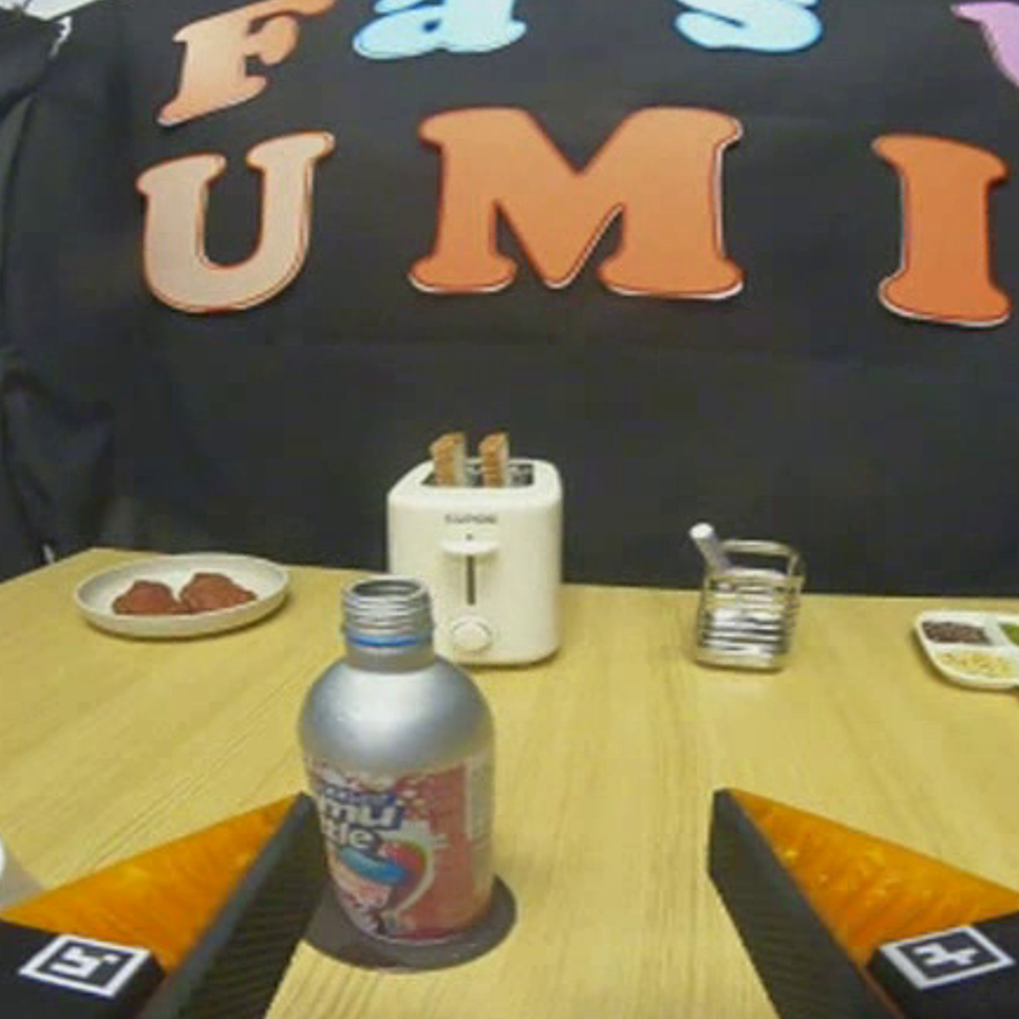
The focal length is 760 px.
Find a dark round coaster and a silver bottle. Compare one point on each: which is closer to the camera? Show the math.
Dark round coaster: pixel (393, 956), depth ≈ 27.7 cm
Silver bottle: pixel (393, 729), depth ≈ 24.5 cm
Depths: 24.5 < 27.7
Closer to the camera: silver bottle
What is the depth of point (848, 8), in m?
0.611
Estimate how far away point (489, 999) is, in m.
0.254
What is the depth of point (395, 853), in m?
0.258
